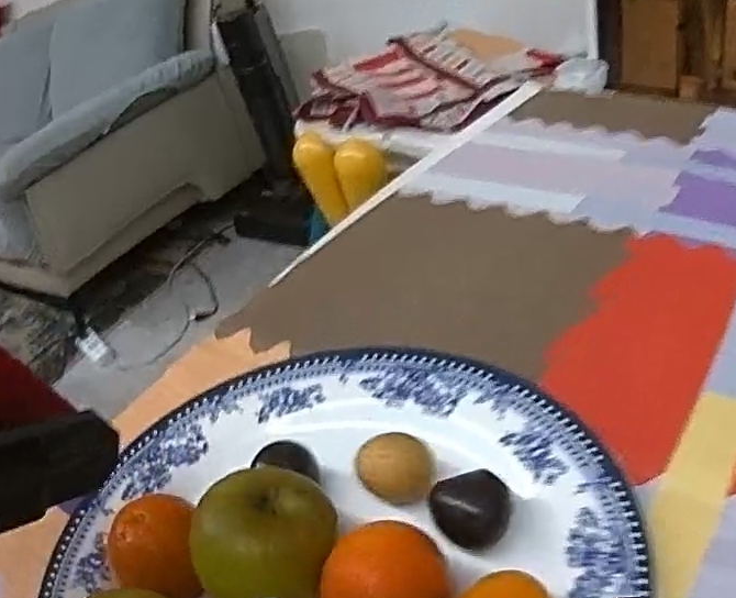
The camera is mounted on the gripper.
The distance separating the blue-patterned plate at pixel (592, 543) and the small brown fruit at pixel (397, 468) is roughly 7.4 cm.
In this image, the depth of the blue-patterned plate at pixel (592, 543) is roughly 19.9 cm.
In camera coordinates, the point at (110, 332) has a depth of 185.1 cm.
